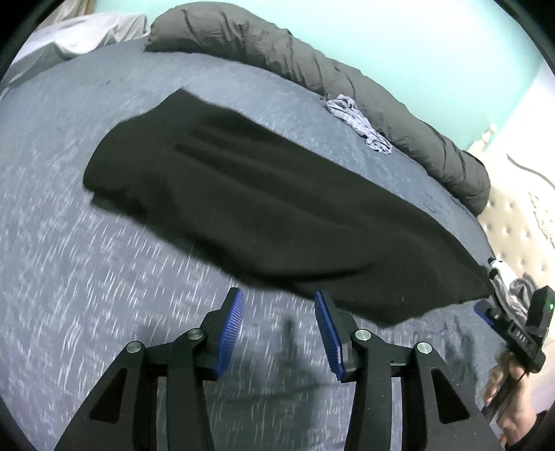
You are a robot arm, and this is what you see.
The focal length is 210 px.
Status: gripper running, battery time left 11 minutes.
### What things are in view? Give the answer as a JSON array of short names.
["patterned bedspread", "black blanket", "rolled dark grey duvet", "crumpled checked cloth", "tufted beige headboard", "black gripper jaws", "hand"]

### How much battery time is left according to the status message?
11 minutes

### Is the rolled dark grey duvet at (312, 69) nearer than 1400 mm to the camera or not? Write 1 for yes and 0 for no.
1

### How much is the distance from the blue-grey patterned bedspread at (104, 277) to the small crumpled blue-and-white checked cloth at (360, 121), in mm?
755 mm or so.

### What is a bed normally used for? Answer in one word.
Sleeping

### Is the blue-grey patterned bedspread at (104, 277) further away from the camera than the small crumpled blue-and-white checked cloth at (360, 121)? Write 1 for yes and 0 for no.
0

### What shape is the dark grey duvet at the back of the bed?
It is a long, rounded roll.

